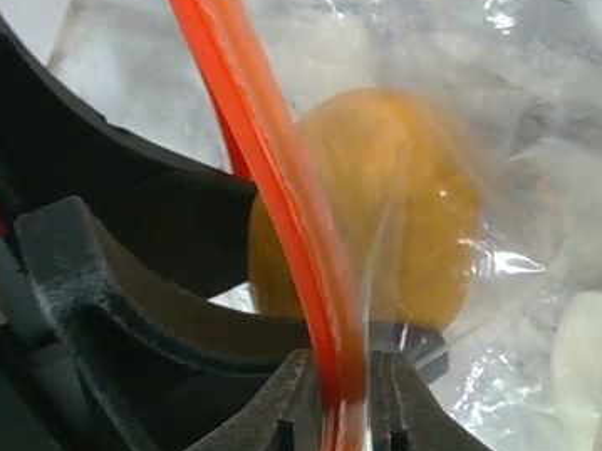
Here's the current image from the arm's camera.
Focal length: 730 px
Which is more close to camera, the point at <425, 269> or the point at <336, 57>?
The point at <425, 269>.
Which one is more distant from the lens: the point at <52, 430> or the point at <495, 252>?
The point at <495, 252>.
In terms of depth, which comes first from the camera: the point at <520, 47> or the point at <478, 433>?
The point at <520, 47>.
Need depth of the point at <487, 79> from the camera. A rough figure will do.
21 cm.
